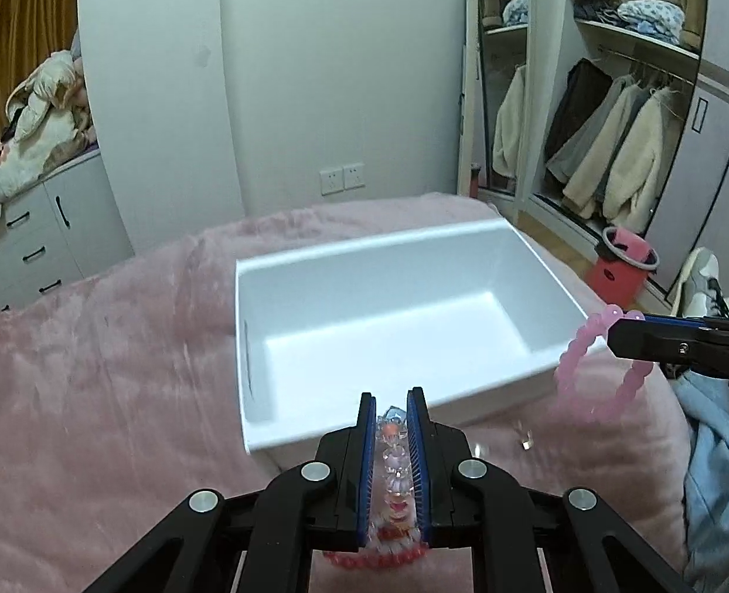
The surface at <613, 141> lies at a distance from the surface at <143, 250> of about 183.6 cm.
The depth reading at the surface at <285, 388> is 34.5 cm.
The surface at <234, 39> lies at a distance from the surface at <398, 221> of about 80.4 cm.
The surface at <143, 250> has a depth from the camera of 97.0 cm.
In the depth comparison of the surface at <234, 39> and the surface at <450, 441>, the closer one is the surface at <450, 441>.
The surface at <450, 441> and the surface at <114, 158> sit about 106.3 cm from each other.
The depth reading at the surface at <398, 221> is 54.6 cm.
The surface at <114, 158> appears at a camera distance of 75.9 cm.
